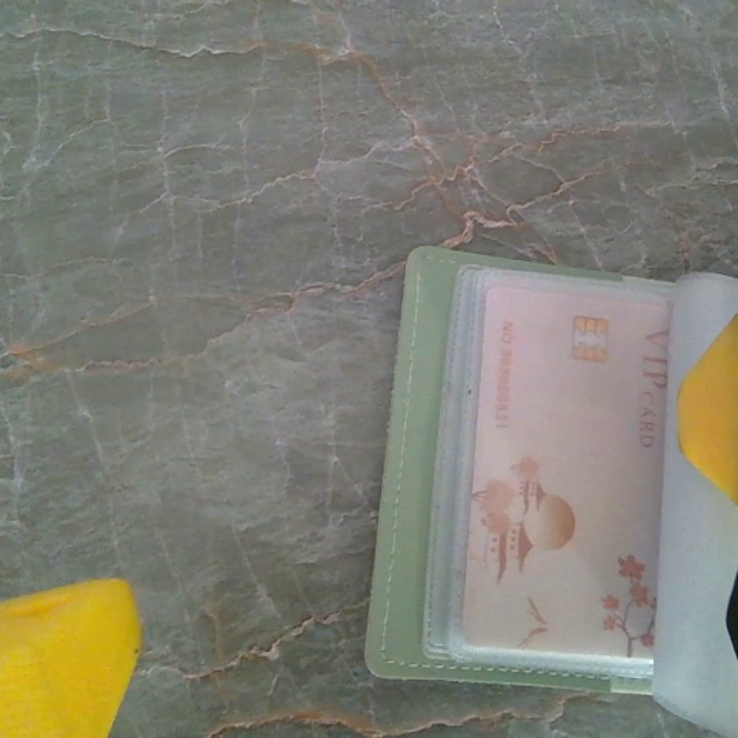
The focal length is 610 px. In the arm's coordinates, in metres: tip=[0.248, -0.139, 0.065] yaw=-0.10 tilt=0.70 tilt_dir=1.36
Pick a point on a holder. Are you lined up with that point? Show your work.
Holder: pixel (395, 508)
Going straight down, the gripper lands at: (414, 570)
Gap right in the picture ≈ -0.004 m
Gap up in the picture ≈ 0.015 m
Picture right, in the arm's axes = (cos(yaw), sin(yaw)) = (cos(-0.10), sin(-0.10)) = (0.995, -0.100)
Picture up, in the arm's axes = (-sin(yaw), cos(yaw)) = (0.100, 0.995)
Move = gap right × picture right + gap up × picture up = -0.004 × (0.995, -0.100) + 0.015 × (0.100, 0.995) = (-0.002, 0.015) m
Goal = tip + move = (0.248, -0.139) + (-0.002, 0.015) = (0.246, -0.124) m
Length of the move = √((-0.002)² + 0.015²) = 0.015 m
Lined up (within 0.02 m)? 0.015 < 0.02, so yes
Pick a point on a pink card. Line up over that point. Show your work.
Pink card: pixel (555, 477)
Going straight down, the gripper lands at: (414, 570)
Gap right in the picture ≈ 0.034 m
Gap up in the picture ≈ 0.022 m
Picture right, in the arm's axes = (cos(yaw), sin(yaw)) = (cos(-0.10), sin(-0.10)) = (0.995, -0.100)
Picture up, in the arm's axes = (-sin(yaw), cos(yaw)) = (0.100, 0.995)
Move = gap right × picture right + gap up × picture up = 0.034 × (0.995, -0.100) + 0.022 × (0.100, 0.995) = (0.036, 0.018) m
Goal = tip + move = (0.248, -0.139) + (0.036, 0.018) = (0.284, -0.121) m
Length of the move = √(0.036² + 0.018²) = 0.040 m
Lined up before moving (within 0.02 m)? 0.040 ≥ 0.02, so no
